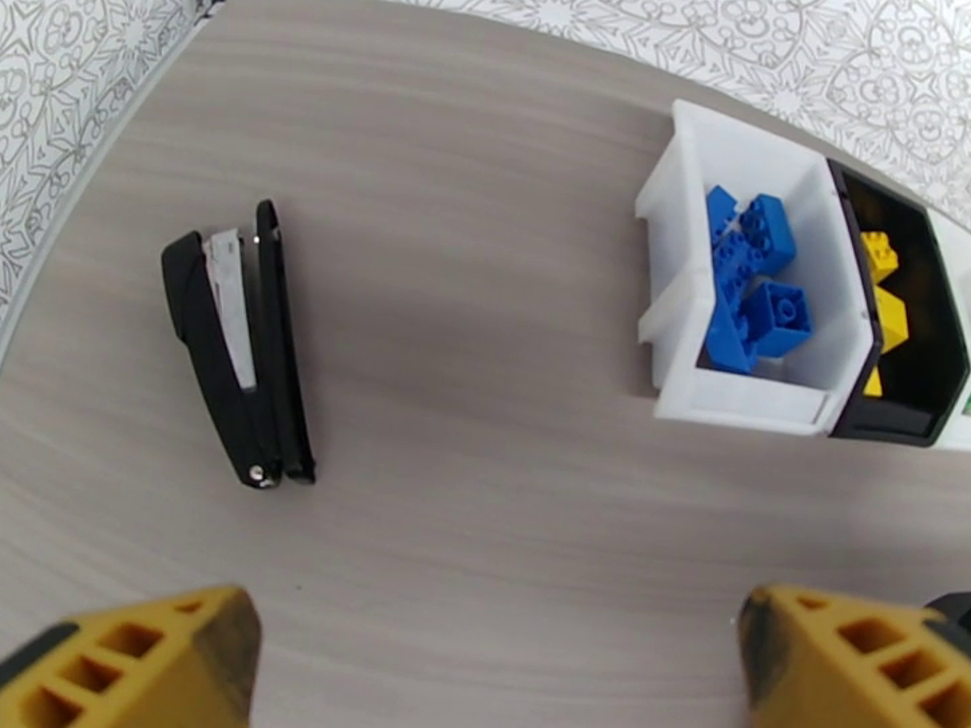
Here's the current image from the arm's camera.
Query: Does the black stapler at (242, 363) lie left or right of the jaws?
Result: Left.
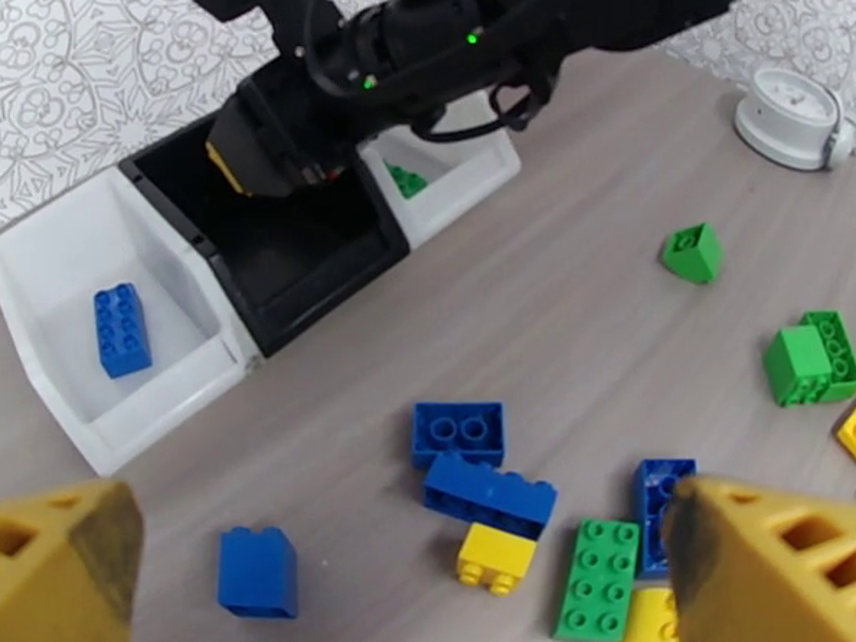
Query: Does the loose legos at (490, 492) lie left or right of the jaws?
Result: Right.
